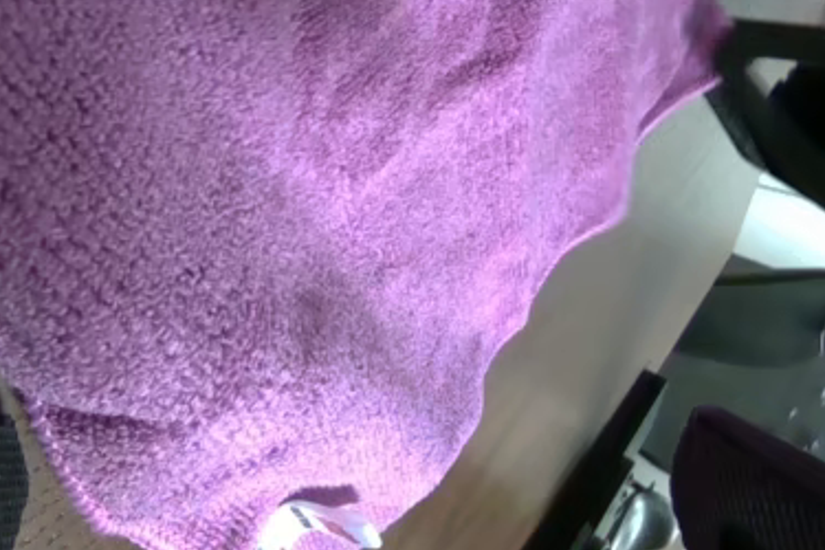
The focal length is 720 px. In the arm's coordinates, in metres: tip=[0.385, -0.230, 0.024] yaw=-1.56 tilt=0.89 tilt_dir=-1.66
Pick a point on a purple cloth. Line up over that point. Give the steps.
Purple cloth: at (236, 56)
Where the gripper would land: (219, 371)
Error right in the picture ≈ 0.011 m
Error up in the picture ≈ 0.045 m
Picture right, in the arm's axes = (cos(yaw), sin(yaw)) = (cos(-1.56), sin(-1.56)) = (0.011, -1.000)
Picture up, in the arm's axes = (-sin(yaw), cos(yaw)) = (1.000, 0.011)
Move = error right * picture right + error up * picture up = 0.011 * (0.011, -1.000) + 0.045 * (1.000, 0.011) = (0.045, -0.011) m
Goal = tip + move = (0.385, -0.230) + (0.045, -0.011) = (0.430, -0.241) m
Length of the move = sqrt(0.045^2 + (-0.011)^2) = 0.046 m
Lined up before the move (within 0.02 m)? 0.046 >= 0.02, so no
